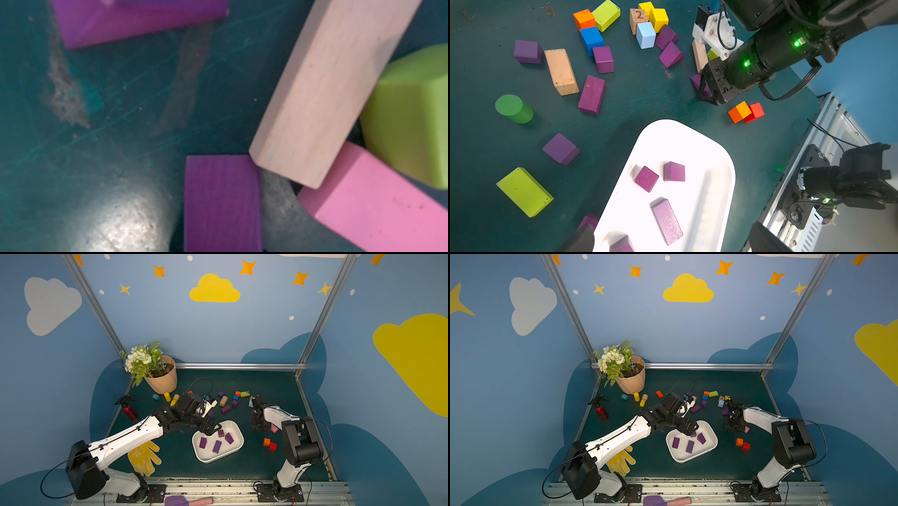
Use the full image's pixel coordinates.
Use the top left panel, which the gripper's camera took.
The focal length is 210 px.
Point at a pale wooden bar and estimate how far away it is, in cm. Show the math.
Location: (333, 67)
Edges: (297, 39), (376, 83)
Size in pixels = sqrt((376 - 297)**2 + (83 - 39)**2) = 90 px
Actual size ~ 2.7 cm
Depth = focal length * actual size / size in pixels = 210 * 2.7 / 90 = 6.3 cm
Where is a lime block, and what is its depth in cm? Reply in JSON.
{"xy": [444, 116], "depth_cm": 5.3}
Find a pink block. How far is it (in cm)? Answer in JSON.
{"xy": [382, 216], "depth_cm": 7.6}
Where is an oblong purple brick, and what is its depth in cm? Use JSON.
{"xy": [224, 216], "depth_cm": 8.1}
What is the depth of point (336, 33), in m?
0.061
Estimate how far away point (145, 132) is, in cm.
8.1
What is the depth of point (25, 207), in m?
0.087
